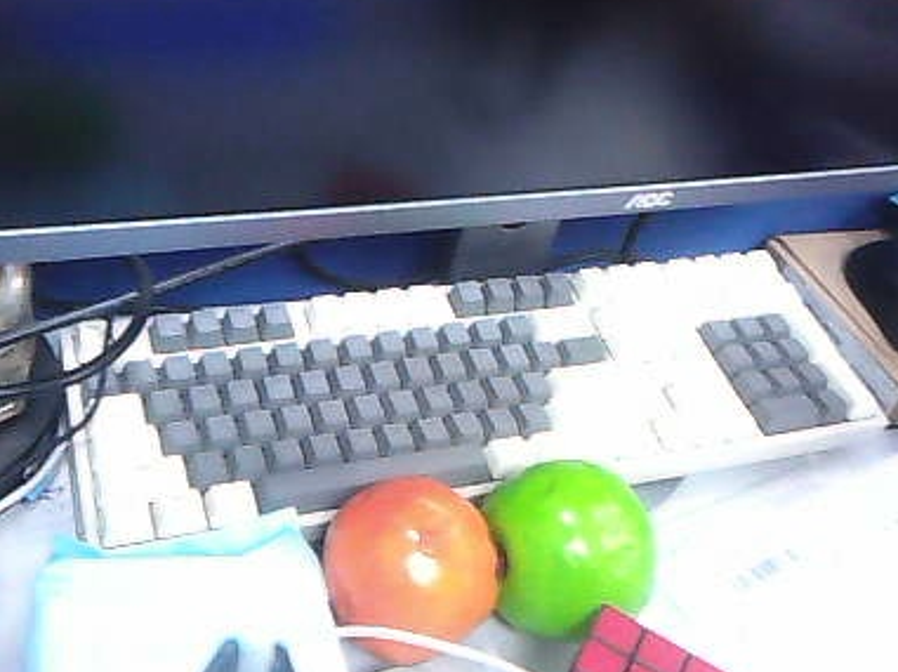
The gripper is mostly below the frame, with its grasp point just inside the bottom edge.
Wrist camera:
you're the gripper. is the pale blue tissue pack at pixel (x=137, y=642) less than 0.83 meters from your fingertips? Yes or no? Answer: Yes.
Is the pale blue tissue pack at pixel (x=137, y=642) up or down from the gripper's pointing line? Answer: Down.
